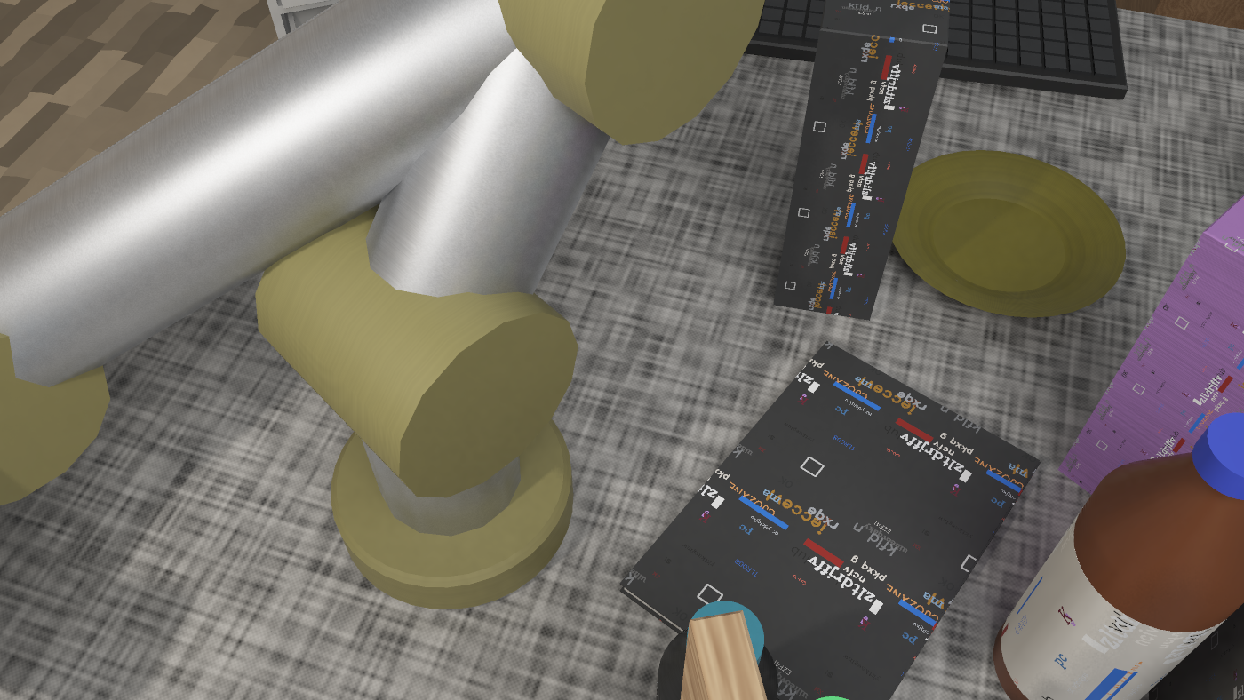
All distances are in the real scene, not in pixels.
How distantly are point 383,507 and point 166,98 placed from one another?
1878mm

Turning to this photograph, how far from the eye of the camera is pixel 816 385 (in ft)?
2.146

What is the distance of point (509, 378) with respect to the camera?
463 mm

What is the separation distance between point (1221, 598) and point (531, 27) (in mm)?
344

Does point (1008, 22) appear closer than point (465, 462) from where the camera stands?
No

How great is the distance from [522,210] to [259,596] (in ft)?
0.948

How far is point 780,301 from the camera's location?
2.303ft

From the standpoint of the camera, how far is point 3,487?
496 millimetres

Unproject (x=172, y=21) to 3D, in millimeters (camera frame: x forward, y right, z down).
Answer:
(2323, -986, -721)

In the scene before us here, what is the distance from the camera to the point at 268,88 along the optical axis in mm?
418

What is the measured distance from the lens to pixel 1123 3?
1.772 meters

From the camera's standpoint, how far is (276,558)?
0.593 metres

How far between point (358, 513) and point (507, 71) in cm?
27.3

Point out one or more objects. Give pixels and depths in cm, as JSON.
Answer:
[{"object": "box", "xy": [858, 149], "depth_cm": 59.0}]

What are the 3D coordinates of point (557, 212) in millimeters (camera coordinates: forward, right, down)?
(444, -27, -58)

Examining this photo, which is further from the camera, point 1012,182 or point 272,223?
point 1012,182

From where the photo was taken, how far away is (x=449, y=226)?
432 mm

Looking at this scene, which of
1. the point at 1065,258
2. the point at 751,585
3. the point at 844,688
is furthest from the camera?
the point at 1065,258
